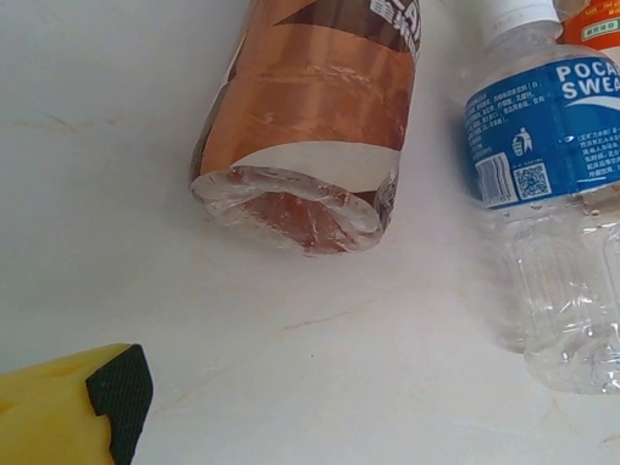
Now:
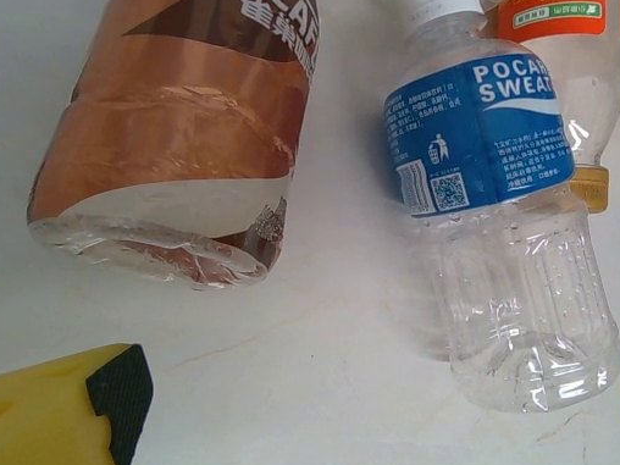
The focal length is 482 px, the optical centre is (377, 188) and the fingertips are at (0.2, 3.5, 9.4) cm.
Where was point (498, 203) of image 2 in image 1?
[579, 191]
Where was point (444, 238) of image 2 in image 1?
[525, 226]
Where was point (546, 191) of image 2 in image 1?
out of view
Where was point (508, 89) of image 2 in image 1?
[588, 88]
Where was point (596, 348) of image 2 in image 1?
out of view
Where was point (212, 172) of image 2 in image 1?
[350, 137]
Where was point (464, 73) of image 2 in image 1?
[547, 73]
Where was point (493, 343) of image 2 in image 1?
[572, 326]
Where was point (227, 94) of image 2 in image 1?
[360, 73]
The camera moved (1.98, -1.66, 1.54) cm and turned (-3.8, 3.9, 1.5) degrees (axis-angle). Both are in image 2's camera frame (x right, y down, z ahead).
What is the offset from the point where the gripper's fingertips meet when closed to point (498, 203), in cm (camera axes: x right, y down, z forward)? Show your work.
Same point in image 1: (579, 191)
Lens distortion: small
With the camera's turn undone = (579, 191) rotated by (3.8, -3.9, -1.5) degrees = (541, 155)
Parallax in y = 155 − 203 = -48 px
Pixels from centre = 155 − 188 = -33 px
Depth = (focal length × move down − pixels from centre × move ahead) / parallax = (482 × (-1.66) − (-33) × 1.54) / (-48) = (-800.12 − (-50.82)) / (-48) = -749.3 / (-48) = 15.6 cm
Right of the camera = (x − centre x) × depth / focal length = (498 − 377) × 15.6 / 482 = 3.9 cm
Down from the camera = (y − centre y) × depth / focal length = (203 − 188) × 15.6 / 482 = 0.5 cm
Offset = (right, down, depth) − fingertips = (3.9, 0.5, 15.6) − (0.2, 3.5, 9.4) = (3.7, -3.0, 6.2) cm
Between the fingers? no
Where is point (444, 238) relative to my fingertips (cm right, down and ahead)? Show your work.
Same point in image 1: (525, 226)
Lens distortion: small
With the camera's turn undone = (525, 226) rotated by (3.8, -3.9, -1.5) degrees = (490, 190)
Parallax in y = 190 − 238 = -48 px
Pixels from centre = 190 − 188 = 2 px
Depth = (focal length × move down − pixels from centre × move ahead) / parallax = (482 × (-1.66) − 2 × 1.54) / (-48) = (-800.12 − 3.08) / (-48) = -803.2 / (-48) = 16.7 cm
Right of the camera = (x − centre x) × depth / focal length = (444 − 377) × 16.7 / 482 = 2.3 cm
Down from the camera = (y − centre y) × depth / focal length = (238 − 188) × 16.7 / 482 = 1.7 cm
Offset = (right, down, depth) − fingertips = (2.3, 1.7, 16.7) − (0.2, 3.5, 9.4) = (2.1, -1.8, 7.3) cm
Between the fingers? no
